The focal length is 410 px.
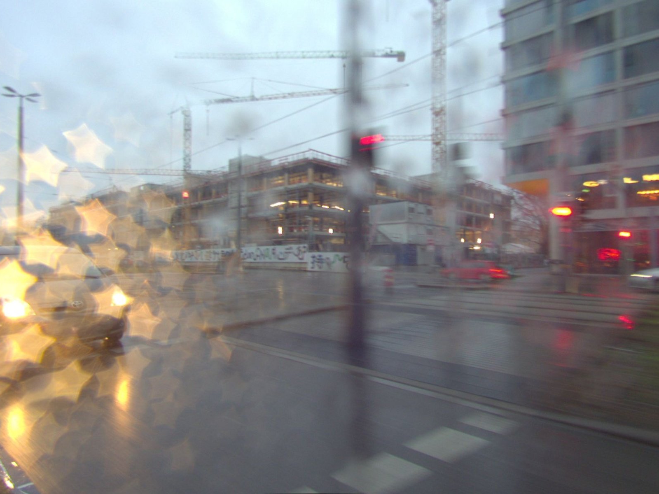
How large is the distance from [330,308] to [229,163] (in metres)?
72.2

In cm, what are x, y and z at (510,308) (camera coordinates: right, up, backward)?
(431, -143, -990)

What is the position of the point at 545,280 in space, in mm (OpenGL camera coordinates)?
(7832, -1178, -15121)

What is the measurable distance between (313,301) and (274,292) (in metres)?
3.03

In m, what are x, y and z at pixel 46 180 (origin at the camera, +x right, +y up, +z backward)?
(-19.55, 4.49, -27.84)

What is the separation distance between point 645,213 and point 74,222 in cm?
4206

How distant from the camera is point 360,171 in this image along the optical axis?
2804 inches

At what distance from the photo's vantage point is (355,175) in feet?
230

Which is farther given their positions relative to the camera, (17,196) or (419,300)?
(17,196)

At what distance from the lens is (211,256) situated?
221 feet

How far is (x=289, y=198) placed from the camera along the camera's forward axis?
64554 mm

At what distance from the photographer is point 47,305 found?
6.20 meters

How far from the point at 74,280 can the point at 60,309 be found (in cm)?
48

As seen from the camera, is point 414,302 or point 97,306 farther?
point 414,302

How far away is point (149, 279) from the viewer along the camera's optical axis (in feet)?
96.1

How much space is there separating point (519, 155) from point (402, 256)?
1555 inches

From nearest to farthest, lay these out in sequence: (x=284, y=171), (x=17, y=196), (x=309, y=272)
1. (x=17, y=196)
2. (x=309, y=272)
3. (x=284, y=171)

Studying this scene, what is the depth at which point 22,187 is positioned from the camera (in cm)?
2754

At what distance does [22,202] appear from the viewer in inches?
1084

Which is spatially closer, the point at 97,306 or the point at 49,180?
the point at 97,306

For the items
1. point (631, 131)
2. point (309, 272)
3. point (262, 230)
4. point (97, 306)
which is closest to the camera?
point (97, 306)

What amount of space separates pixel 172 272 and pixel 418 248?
31760 mm

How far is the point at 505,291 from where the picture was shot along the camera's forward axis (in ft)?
48.7
